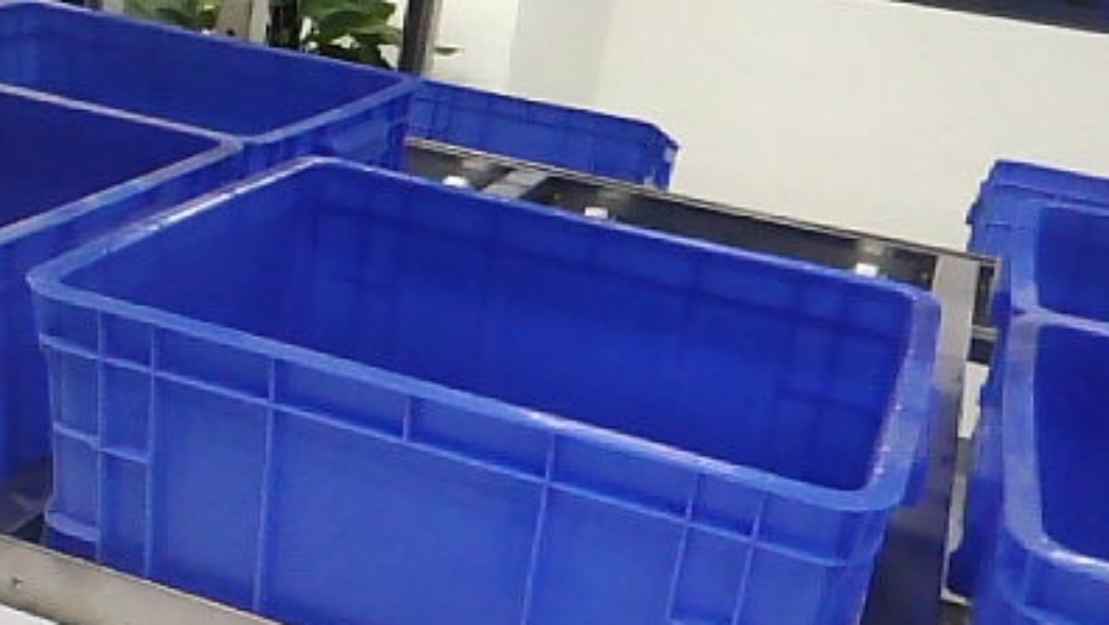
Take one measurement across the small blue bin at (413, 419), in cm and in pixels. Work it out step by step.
Real size ≈ 42.0 cm
Edges: (36, 270), (877, 548)
Apparent size = √((877 - 36)² + (548 - 270)²) = 886 px
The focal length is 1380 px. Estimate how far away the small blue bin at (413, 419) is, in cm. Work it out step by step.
Distance from the camera = focal length · real size / apparent size = 1380 · 42.0 / 886 = 65.4 cm
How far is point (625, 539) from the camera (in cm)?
60.8
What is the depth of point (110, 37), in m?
1.347
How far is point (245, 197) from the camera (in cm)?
85.6
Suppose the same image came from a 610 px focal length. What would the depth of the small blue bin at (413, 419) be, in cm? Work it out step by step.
Distance from the camera = focal length · real size / apparent size = 610 · 42.0 / 886 = 28.9 cm
